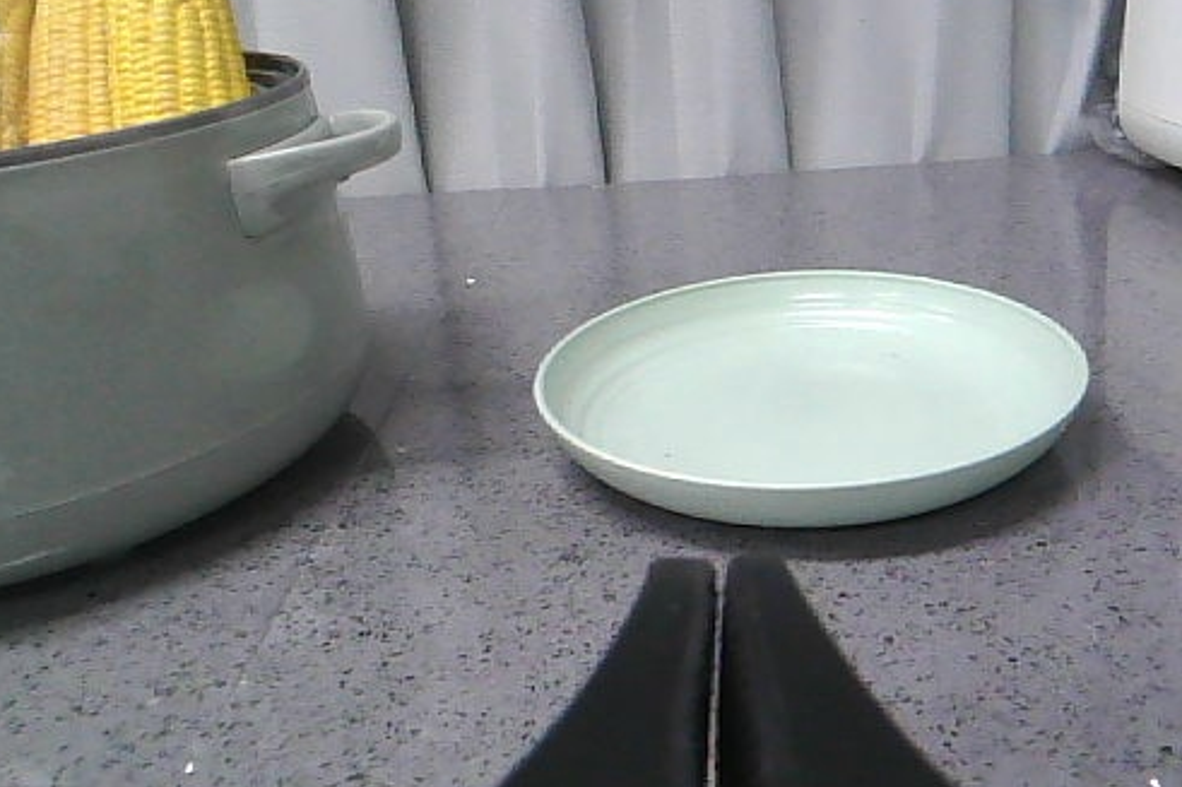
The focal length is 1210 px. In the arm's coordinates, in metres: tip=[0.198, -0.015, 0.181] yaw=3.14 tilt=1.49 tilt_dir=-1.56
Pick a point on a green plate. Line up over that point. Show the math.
Green plate: at (812, 393)
Going straight down, the gripper lands: below the picture
Error right in the picture ≈ 0.028 m
Error up in the picture ≈ 0.313 m
Picture right, in the arm's axes = (cos(yaw), sin(yaw)) = (cos(3.14), sin(3.14)) = (-1.000, 0.002)
Picture up, in the arm's axes = (-sin(yaw), cos(yaw)) = (-0.002, -1.000)
Move = error right × picture right + error up × picture up = 0.028 × (-1.000, 0.002) + 0.313 × (-0.002, -1.000) = (-0.029, -0.313) m
New position = tip + move = (0.198, -0.015) + (-0.029, -0.313) = (0.169, -0.328) m
Distance to move = √((-0.029)² + (-0.313)²) = 0.314 m
Already lined up (within 0.02 m)? 0.314 ≥ 0.02, so no
